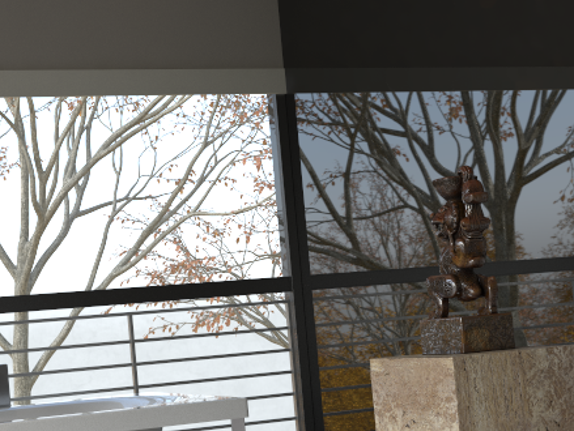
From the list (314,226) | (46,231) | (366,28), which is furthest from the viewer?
(46,231)

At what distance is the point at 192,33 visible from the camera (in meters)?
6.90

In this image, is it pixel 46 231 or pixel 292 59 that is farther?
pixel 46 231

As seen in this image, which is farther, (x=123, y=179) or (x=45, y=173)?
(x=45, y=173)

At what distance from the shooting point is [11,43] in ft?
21.1

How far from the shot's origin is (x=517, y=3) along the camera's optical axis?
4971 millimetres

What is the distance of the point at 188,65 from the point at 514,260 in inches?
103

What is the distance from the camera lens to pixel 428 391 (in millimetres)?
2255

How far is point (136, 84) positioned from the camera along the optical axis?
6699 millimetres

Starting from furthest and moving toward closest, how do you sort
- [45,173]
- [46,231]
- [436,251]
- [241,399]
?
[45,173] > [46,231] > [436,251] > [241,399]

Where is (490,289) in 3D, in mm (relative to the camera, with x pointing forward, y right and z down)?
(2361, 406, 150)

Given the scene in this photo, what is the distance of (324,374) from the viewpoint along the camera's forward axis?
675cm

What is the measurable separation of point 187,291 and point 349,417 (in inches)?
46.4

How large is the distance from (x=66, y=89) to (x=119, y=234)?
2.05m

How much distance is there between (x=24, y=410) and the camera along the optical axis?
550 cm

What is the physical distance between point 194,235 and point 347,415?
8.77ft

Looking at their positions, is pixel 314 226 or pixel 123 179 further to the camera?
pixel 123 179

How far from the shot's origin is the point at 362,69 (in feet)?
20.3

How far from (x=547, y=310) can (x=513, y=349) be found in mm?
2577

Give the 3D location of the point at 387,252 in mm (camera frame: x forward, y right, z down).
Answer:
(6030, 514, 195)

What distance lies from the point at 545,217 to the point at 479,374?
2.74 meters

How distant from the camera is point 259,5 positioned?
7.10 metres

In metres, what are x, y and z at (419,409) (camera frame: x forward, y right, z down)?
(2.29, 0.26, 0.38)
